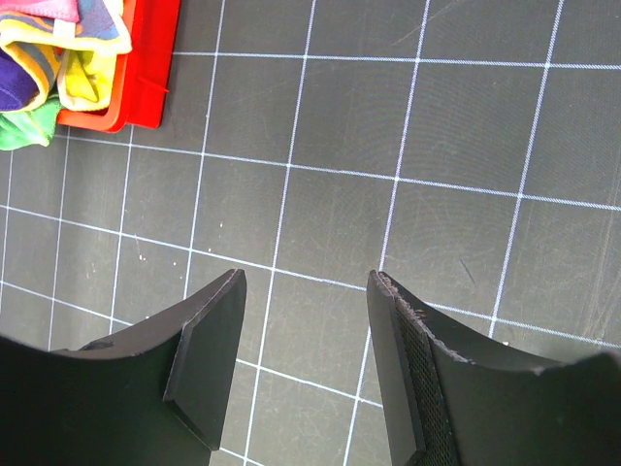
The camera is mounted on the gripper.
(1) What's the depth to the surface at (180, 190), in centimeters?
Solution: About 43.1 cm
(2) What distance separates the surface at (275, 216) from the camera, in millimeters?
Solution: About 394 mm
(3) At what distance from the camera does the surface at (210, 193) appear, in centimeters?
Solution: About 41.9 cm
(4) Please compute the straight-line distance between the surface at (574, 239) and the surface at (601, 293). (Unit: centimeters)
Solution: About 4.8 cm
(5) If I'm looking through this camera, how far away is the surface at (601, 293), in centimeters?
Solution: About 30.3 cm
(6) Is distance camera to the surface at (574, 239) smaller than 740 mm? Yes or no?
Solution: Yes
